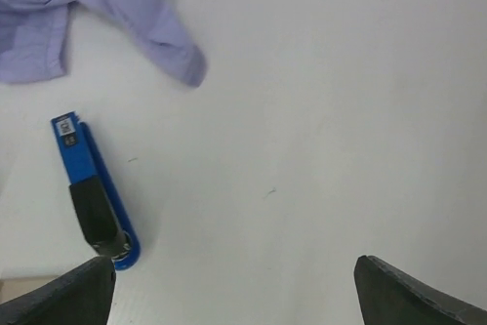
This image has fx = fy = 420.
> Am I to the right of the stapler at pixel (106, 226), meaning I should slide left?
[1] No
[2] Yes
2
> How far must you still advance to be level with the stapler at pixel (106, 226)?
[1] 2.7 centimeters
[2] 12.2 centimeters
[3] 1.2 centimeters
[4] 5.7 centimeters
2
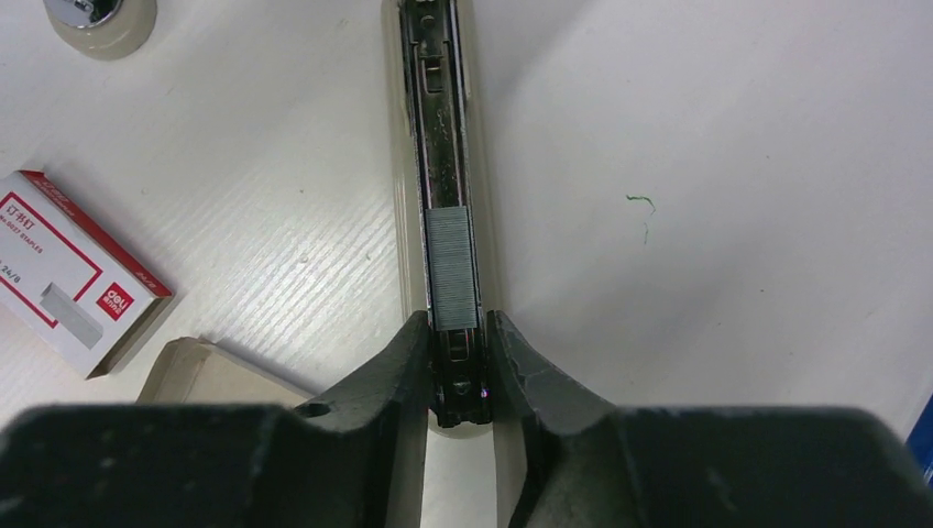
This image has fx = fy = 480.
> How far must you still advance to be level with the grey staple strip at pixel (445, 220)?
1.4 centimeters.
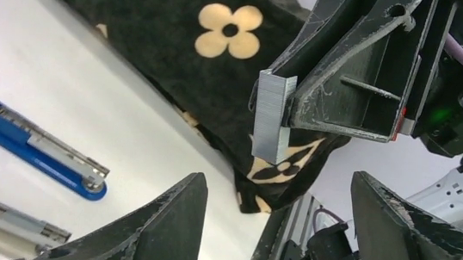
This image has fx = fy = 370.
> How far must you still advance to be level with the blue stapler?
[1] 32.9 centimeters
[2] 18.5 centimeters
2
